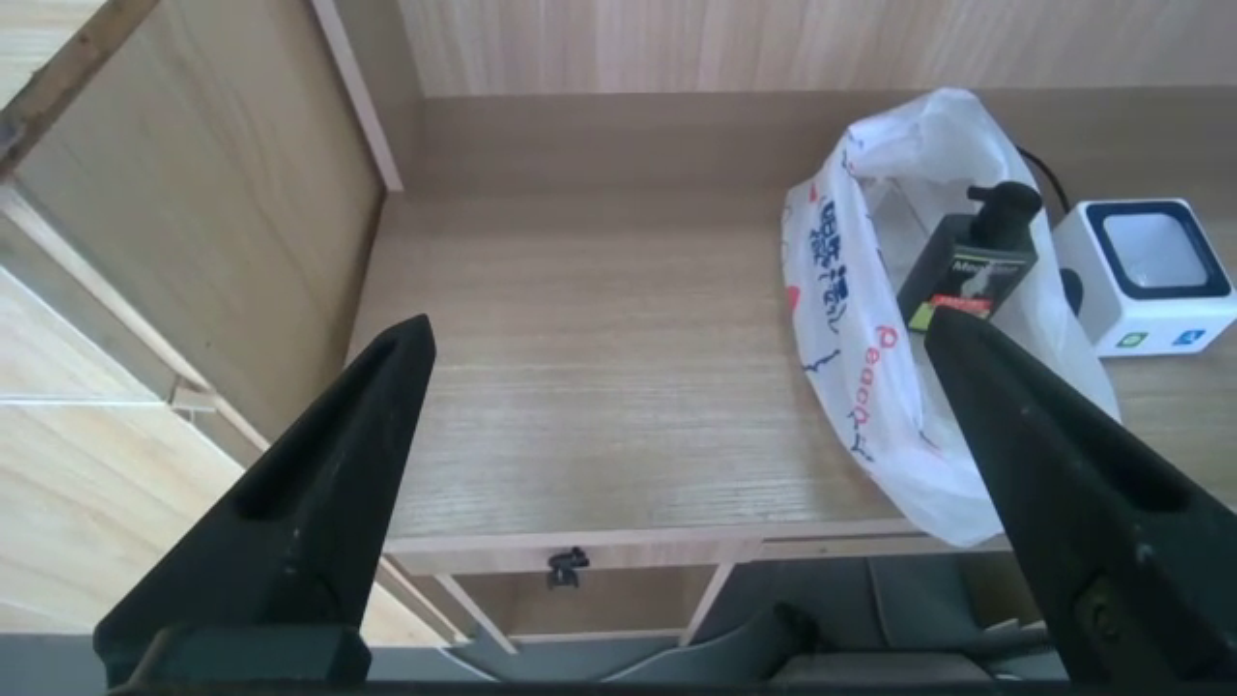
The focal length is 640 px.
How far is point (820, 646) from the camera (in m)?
1.05
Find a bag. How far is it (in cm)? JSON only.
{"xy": [930, 147], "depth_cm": 54.4}
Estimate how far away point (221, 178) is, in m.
0.37
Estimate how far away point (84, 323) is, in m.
0.30
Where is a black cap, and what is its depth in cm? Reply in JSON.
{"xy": [1007, 213], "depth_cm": 41.3}
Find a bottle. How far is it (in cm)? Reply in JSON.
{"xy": [977, 260], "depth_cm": 44.0}
